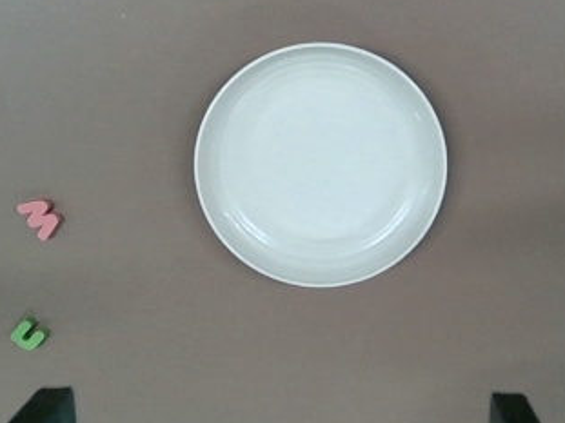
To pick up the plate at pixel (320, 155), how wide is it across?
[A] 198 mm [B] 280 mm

[A]

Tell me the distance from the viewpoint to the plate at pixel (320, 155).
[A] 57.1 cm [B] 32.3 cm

[A]

